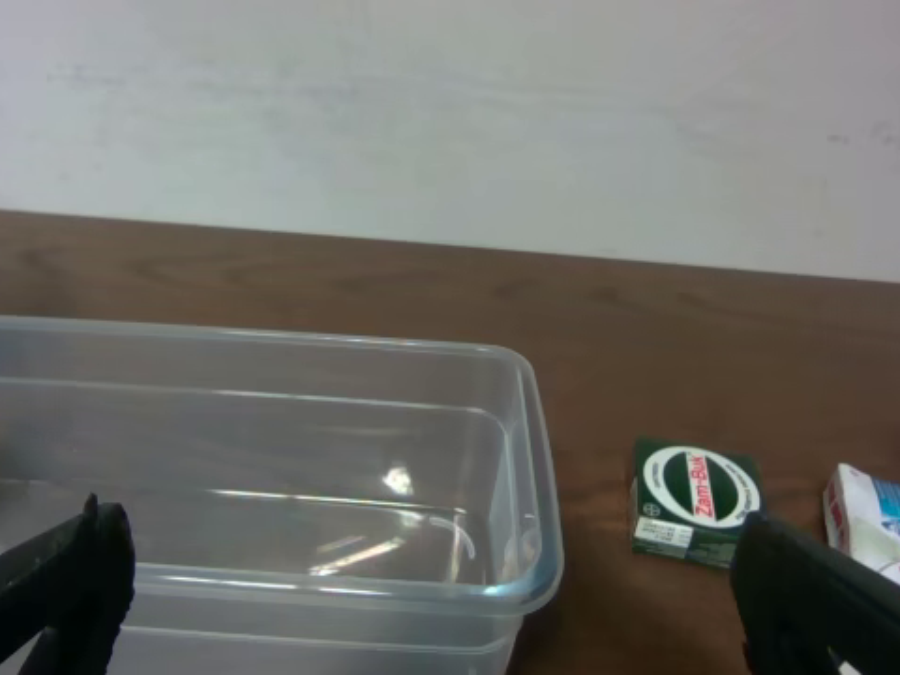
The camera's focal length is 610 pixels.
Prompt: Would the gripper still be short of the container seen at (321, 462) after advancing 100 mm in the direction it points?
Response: Yes

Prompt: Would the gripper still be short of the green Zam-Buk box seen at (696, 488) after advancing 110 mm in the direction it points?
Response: Yes

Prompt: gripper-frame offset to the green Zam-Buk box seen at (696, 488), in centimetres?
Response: 13.1 cm right, then 12.4 cm down, then 17.2 cm forward

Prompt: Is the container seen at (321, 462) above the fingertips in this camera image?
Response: Yes

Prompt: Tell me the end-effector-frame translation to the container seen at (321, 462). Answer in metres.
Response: 0.056 m left, then 0.114 m down, then 0.179 m forward

